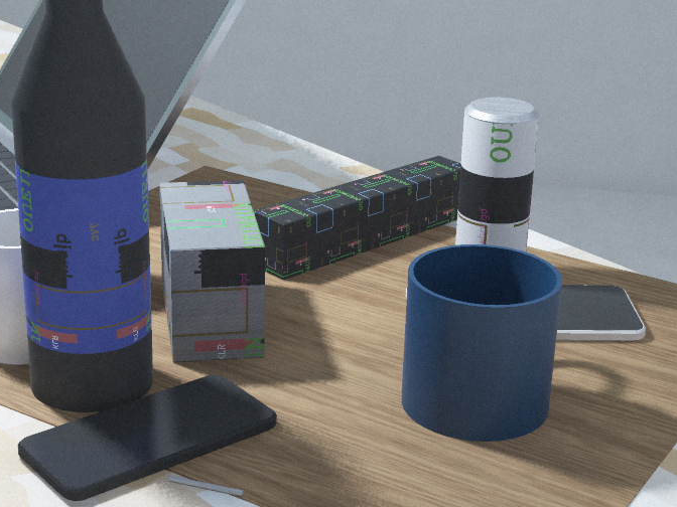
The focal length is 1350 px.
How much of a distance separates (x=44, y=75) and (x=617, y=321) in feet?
1.405

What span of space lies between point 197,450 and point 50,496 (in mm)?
86

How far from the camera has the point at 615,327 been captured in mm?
926

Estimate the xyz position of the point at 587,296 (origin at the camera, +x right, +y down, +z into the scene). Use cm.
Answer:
(18.0, 3.1, 97.2)

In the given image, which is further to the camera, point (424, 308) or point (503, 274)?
point (503, 274)

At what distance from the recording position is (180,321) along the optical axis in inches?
34.11

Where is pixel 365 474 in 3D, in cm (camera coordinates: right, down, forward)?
(1.5, 12.5, 76.2)

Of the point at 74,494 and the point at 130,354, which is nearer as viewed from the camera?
the point at 74,494

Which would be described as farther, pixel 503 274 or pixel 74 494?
pixel 503 274

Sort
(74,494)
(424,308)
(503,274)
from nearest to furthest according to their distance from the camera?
(74,494) → (424,308) → (503,274)

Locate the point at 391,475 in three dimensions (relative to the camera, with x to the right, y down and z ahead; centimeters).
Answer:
(3.0, 12.5, 76.2)

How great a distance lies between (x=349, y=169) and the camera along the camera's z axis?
1233 millimetres

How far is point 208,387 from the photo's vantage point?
832mm

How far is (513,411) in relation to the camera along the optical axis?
0.794 metres

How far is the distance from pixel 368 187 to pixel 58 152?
356mm

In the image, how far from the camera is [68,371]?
0.806 meters

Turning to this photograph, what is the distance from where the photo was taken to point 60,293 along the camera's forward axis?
78.6 cm

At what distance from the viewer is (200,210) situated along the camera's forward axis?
909 mm

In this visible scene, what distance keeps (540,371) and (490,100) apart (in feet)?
0.846

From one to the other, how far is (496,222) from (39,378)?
1.138 ft

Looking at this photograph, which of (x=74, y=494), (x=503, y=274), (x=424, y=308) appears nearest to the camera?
(x=74, y=494)

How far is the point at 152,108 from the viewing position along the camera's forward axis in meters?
1.091

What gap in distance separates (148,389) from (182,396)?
32 millimetres
